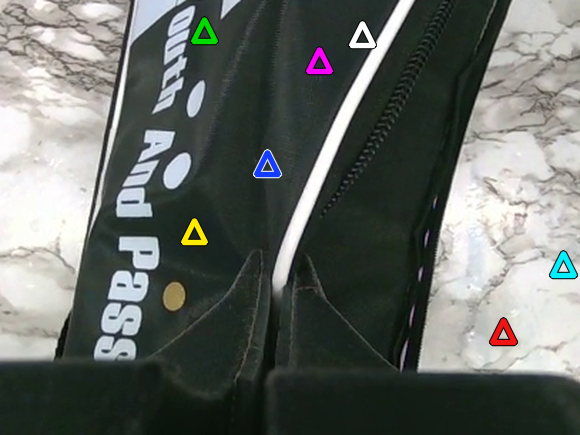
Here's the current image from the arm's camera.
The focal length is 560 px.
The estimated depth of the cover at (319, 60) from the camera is 5.5 inches.
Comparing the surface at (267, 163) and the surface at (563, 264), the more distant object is the surface at (563, 264).
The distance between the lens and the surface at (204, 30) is 7.1 inches.
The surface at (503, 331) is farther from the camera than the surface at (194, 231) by 4.9 inches.
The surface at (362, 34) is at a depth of 5.2 inches.
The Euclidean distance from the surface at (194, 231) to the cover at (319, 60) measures 2.5 inches.
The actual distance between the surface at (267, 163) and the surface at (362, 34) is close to 1.6 inches.
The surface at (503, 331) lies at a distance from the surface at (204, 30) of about 8.5 inches.
